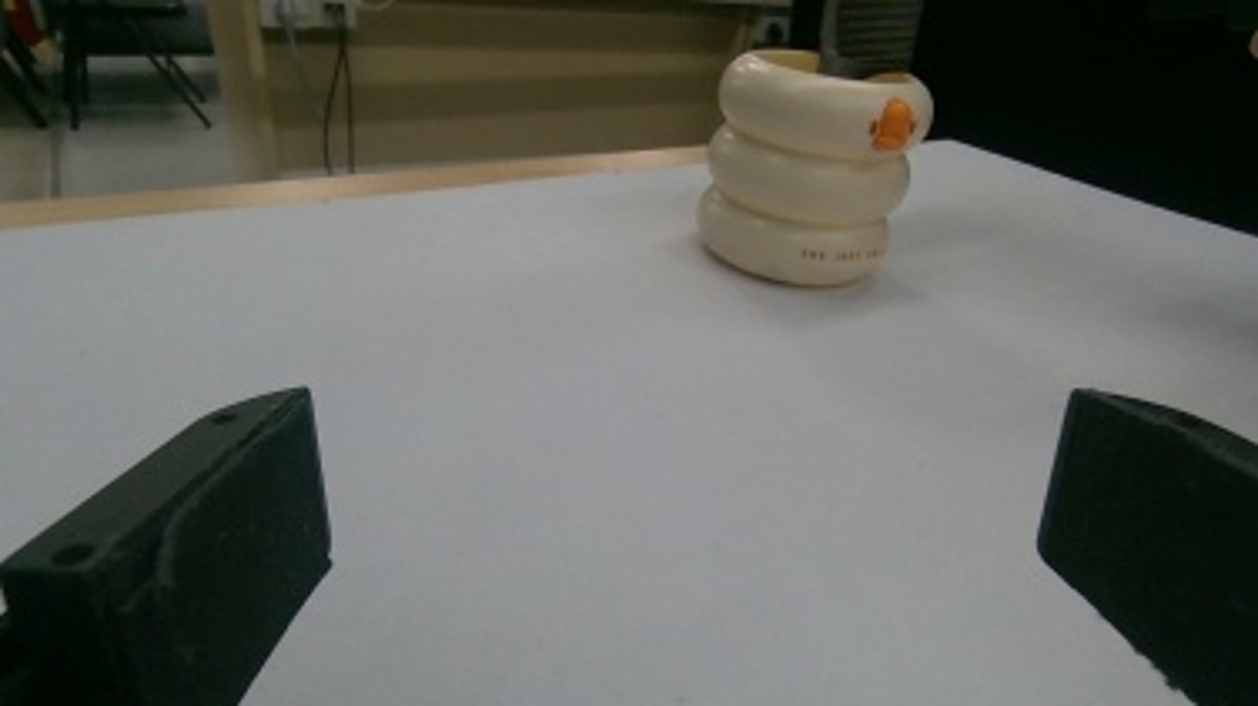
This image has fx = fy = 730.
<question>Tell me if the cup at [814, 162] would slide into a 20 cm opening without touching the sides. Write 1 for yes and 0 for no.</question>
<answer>1</answer>
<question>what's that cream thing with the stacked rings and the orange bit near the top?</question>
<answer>it looks like a cup or small pot shaped like stacked rings, with an orange beak-like bump.</answer>
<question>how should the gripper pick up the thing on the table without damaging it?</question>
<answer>grip it gently around the sides, keeping it upright</answer>
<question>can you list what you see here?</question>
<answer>a ringed cream container, a white tabletop, two dark gripper fingers, some cables and chair or table legs behind</answer>
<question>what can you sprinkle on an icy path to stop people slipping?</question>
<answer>salt or sand</answer>
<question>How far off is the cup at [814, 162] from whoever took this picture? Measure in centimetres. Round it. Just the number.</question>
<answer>34</answer>
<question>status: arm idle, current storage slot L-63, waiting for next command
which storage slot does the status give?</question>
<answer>L-63</answer>
